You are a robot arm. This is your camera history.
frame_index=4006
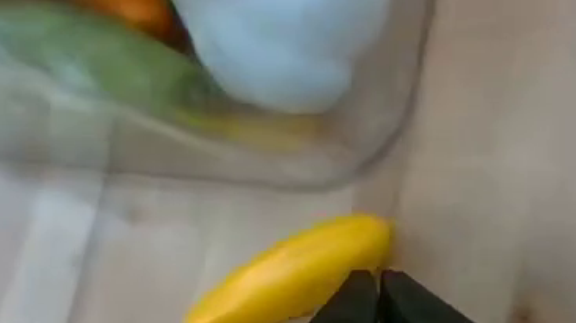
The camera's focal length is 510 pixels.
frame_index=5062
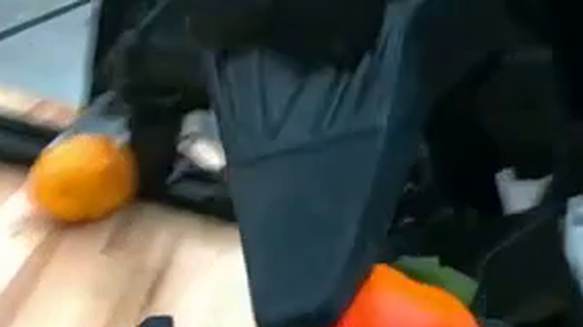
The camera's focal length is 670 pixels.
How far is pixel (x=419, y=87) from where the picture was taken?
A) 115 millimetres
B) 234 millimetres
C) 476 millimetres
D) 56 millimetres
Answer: A
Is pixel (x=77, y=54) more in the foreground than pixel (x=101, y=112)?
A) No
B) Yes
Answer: A
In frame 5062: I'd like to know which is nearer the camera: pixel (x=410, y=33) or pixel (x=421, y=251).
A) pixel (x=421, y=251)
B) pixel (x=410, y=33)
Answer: B
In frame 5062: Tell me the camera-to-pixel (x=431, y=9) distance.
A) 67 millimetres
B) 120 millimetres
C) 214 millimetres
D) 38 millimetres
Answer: B
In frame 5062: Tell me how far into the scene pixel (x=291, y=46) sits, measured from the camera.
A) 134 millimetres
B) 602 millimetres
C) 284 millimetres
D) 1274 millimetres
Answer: A
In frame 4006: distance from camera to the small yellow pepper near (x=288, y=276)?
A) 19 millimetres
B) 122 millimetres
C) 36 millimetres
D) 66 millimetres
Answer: B
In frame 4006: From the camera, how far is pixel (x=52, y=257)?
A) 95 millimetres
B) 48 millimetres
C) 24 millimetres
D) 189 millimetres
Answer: D
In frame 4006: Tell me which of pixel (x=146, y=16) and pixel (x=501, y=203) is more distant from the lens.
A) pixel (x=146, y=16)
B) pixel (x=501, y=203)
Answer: A
